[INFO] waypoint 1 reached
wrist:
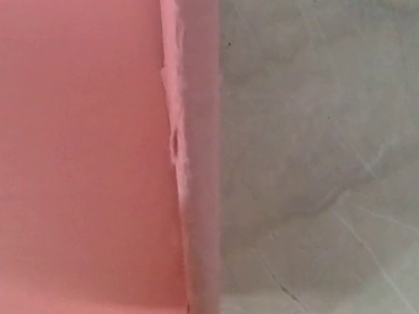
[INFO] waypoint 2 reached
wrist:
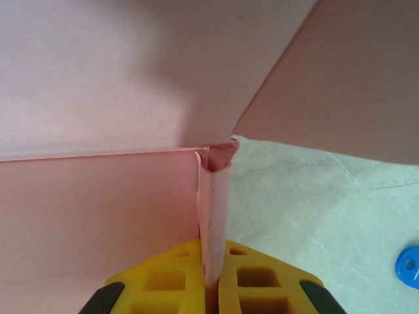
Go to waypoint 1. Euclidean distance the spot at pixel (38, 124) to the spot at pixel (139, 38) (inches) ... 1.0
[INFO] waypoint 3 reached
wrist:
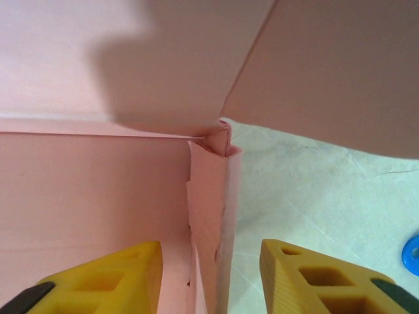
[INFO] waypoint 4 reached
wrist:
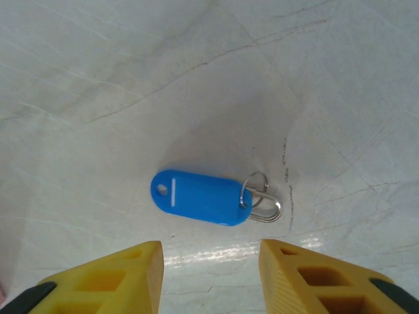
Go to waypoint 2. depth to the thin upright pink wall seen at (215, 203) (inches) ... 2.9
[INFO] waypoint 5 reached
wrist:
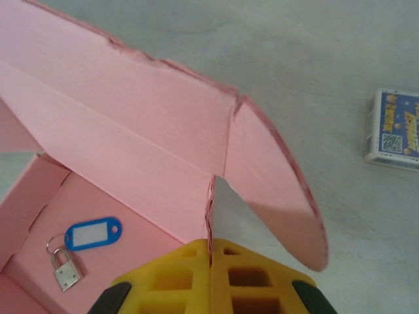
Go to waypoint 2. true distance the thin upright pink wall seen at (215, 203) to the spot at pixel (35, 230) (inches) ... 2.5
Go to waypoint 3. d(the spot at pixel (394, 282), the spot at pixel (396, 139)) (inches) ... 3.2
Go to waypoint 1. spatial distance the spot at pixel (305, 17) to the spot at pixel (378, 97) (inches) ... 0.9
